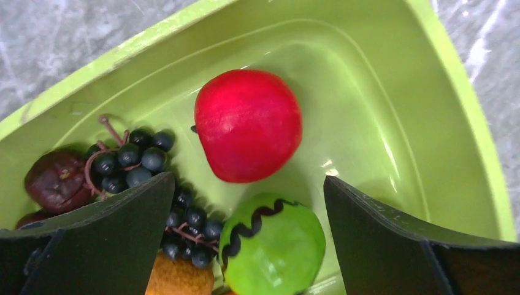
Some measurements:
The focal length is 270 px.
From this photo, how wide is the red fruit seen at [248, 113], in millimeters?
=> ~65mm.
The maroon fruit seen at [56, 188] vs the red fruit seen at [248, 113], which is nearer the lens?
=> The red fruit.
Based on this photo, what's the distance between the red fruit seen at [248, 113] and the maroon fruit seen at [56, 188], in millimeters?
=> ~165mm.
